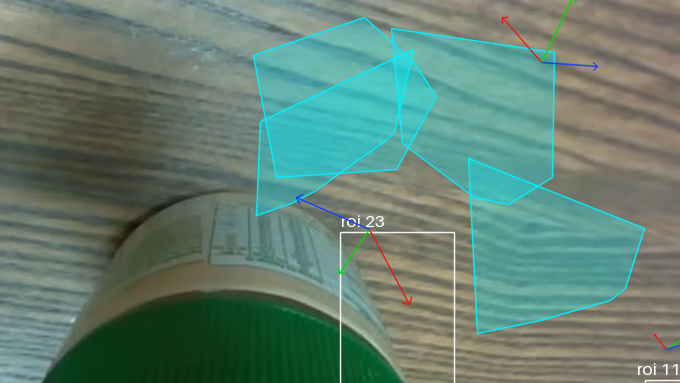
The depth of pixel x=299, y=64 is 0.15 m.
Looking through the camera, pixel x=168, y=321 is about 0.08 m away.
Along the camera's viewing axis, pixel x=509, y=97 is 0.18 m out.
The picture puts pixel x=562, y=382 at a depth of 0.20 m.
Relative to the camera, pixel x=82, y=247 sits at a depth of 0.14 m.
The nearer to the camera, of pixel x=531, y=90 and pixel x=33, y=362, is pixel x=33, y=362.
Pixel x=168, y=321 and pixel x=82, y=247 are 0.07 m apart.
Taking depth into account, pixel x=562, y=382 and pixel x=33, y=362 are 0.16 m apart.
